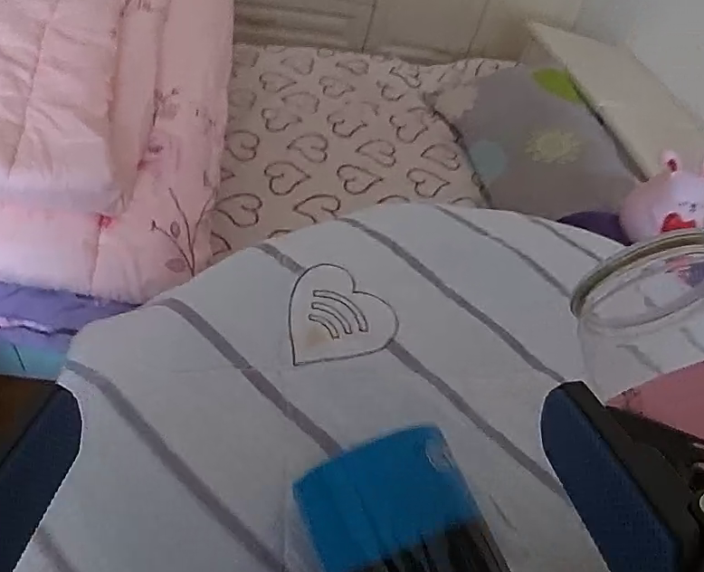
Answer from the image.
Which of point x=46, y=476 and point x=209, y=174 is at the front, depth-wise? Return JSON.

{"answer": "point x=46, y=476"}

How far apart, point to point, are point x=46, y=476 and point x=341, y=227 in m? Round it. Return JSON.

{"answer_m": 0.28}

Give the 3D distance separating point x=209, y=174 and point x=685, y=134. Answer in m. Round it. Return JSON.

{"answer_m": 1.22}

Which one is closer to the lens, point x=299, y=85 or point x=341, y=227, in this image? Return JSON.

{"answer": "point x=341, y=227"}

